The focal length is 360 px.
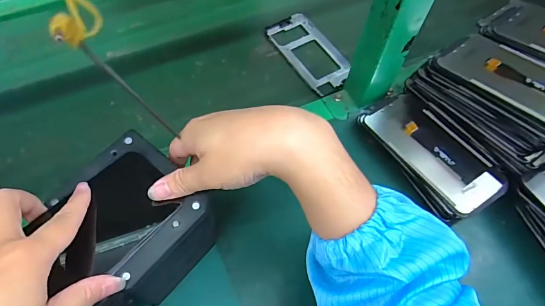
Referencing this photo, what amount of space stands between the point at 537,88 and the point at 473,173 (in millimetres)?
104

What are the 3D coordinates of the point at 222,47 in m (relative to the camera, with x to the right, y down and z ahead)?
(-0.081, -0.164, 0.564)

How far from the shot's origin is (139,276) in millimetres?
272

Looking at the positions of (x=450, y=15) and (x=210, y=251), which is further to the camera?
(x=450, y=15)

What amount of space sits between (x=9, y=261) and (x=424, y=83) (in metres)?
0.456

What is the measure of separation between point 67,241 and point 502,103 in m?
0.426

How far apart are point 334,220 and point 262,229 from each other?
162mm

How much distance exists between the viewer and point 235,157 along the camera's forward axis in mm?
253

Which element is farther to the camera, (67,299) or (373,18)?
(373,18)

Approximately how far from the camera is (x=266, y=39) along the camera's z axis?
57.3 centimetres

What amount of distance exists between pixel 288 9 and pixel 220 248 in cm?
42.6

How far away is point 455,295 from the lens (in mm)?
264

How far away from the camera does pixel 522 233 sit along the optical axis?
420 millimetres

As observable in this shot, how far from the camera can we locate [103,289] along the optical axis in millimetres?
246

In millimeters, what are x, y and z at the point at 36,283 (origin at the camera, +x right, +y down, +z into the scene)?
(-140, 77, 198)

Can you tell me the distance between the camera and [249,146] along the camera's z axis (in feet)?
0.819

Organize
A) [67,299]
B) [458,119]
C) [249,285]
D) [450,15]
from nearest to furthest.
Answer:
1. [67,299]
2. [249,285]
3. [458,119]
4. [450,15]

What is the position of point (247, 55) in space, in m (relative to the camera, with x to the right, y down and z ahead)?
(-0.041, -0.148, 0.555)

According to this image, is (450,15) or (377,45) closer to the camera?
(377,45)

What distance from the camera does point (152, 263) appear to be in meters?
0.279

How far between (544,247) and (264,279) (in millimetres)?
304

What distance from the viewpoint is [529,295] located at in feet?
1.289

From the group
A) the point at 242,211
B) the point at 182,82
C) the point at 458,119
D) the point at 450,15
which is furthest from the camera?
the point at 450,15
